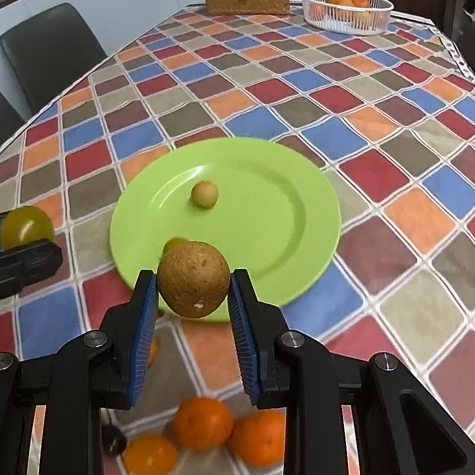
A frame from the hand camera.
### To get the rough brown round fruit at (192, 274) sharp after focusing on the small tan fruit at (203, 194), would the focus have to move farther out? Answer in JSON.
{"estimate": "no"}

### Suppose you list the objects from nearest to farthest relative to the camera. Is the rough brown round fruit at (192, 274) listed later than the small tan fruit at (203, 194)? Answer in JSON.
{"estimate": "no"}

